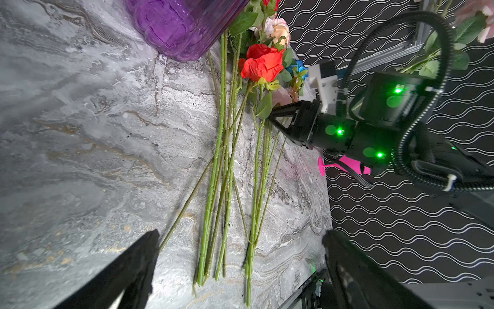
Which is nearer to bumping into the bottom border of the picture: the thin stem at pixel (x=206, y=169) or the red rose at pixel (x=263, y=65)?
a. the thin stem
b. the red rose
a.
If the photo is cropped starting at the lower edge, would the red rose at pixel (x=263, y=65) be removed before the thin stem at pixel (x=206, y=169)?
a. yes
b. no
b.
